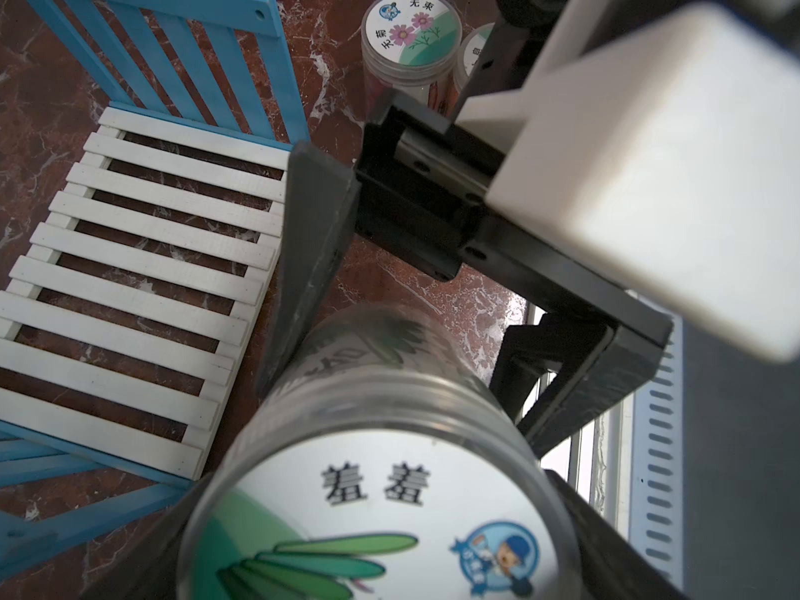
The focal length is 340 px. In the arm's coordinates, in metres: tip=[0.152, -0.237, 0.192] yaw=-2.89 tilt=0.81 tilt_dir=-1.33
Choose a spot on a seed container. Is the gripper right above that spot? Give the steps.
Seed container: at (370, 494)
Where the gripper would land: (381, 488)
Offset right in the picture: about -0.002 m
Offset up in the picture: about 0.005 m
Picture right, in the arm's axes = (cos(yaw), sin(yaw)) = (cos(-2.89), sin(-2.89)) = (-0.969, -0.249)
Picture up, in the arm's axes = (-sin(yaw), cos(yaw)) = (0.249, -0.969)
Move = offset right * picture right + offset up * picture up = -0.002 * (-0.969, -0.249) + 0.005 * (0.249, -0.969) = (0.003, -0.004) m
New position = tip + move = (0.152, -0.237) + (0.003, -0.004) = (0.155, -0.241) m
Distance to move = sqrt(0.003^2 + (-0.004)^2) = 0.005 m
Lined up (within 0.02 m)? 0.005 < 0.02, so yes
